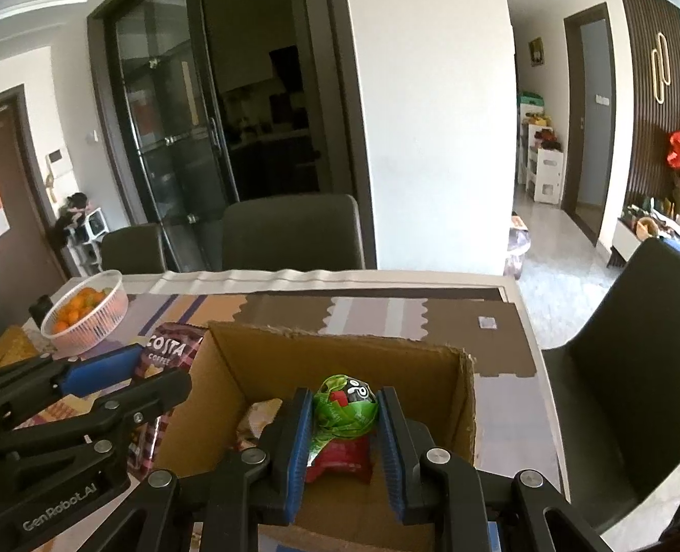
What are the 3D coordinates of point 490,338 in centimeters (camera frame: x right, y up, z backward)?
(21.8, -8.6, -41.3)

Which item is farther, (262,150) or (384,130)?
(262,150)

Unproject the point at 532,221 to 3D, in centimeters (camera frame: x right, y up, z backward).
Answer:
(175.2, 54.5, -247.6)

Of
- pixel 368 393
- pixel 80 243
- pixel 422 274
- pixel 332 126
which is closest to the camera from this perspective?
pixel 368 393

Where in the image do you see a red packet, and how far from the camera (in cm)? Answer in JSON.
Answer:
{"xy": [345, 458], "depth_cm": 26.2}

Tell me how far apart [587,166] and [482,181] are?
2.393 metres

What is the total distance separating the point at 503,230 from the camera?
1.227m

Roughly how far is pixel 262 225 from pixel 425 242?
2.685 feet

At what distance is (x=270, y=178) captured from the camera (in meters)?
3.382

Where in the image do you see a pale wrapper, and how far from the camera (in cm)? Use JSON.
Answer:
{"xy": [258, 417], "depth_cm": 29.0}

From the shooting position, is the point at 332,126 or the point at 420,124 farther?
the point at 332,126

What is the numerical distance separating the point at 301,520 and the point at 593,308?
1948 mm

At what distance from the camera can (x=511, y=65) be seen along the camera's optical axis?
2.794ft

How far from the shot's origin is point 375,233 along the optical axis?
138.4 cm

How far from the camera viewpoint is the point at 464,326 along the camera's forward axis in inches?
17.45

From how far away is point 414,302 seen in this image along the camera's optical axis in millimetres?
508

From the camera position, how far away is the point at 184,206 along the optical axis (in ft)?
5.679

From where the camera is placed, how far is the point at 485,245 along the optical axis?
1.287 m

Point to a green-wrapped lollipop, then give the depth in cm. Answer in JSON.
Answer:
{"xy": [346, 401], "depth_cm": 10.2}

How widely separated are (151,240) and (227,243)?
10.02 inches
